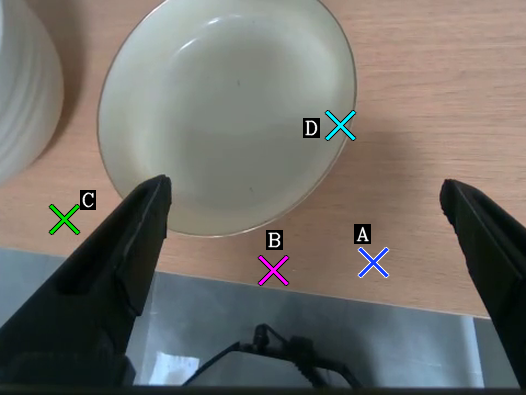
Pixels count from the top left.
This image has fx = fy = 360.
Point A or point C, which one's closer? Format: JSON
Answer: {"estimate": "point A"}
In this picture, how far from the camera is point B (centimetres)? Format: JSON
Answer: {"estimate_cm": 17.8}
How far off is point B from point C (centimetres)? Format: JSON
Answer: {"estimate_cm": 13.6}
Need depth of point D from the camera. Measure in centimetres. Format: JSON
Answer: {"estimate_cm": 17.4}
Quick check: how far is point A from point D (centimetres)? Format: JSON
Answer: {"estimate_cm": 6.8}
